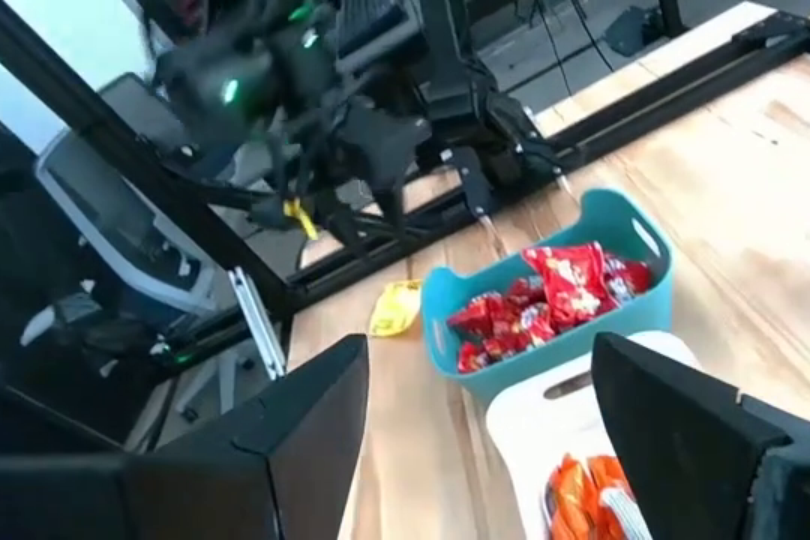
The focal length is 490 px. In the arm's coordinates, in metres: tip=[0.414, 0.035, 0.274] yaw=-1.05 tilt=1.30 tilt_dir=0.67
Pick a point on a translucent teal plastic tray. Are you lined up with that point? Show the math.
Translucent teal plastic tray: at (614, 224)
Where the gripper would land if lowered straight down: below the image
Offset right in the image ≈ 0.054 m
Offset up in the image ≈ 0.305 m
Image right, in the arm's axes = (cos(yaw), sin(yaw)) = (cos(-1.05), sin(-1.05)) = (0.498, -0.867)
Image up, in the arm's axes = (-sin(yaw), cos(yaw)) = (0.867, 0.498)
Move = offset right · image right + offset up · image up = 0.054 · (0.498, -0.867) + 0.305 · (0.867, 0.498) = (0.291, 0.105) m
Goal = tip + move = (0.414, 0.035) + (0.291, 0.105) = (0.705, 0.140) m
Length of the move = √(0.291² + 0.105²) = 0.309 m
Lined up (within 0.02 m)? 0.309 ≥ 0.02, so no
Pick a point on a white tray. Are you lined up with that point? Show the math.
White tray: at (540, 428)
Where the gripper would land if lowered straight down: below the image
Offset right in the image ≈ -0.055 m
Offset up in the image ≈ 0.137 m
Image right, in the arm's axes = (cos(yaw), sin(yaw)) = (cos(-1.05), sin(-1.05)) = (0.498, -0.867)
Image up, in the arm's axes = (-sin(yaw), cos(yaw)) = (0.867, 0.498)
Move = offset right · image right + offset up · image up = -0.055 · (0.498, -0.867) + 0.137 · (0.867, 0.498) = (0.091, 0.116) m
Goal = tip + move = (0.414, 0.035) + (0.091, 0.116) = (0.505, 0.151) m
Length of the move = √(0.091² + 0.116²) = 0.147 m
Lined up (within 0.02 m)? 0.147 ≥ 0.02, so no
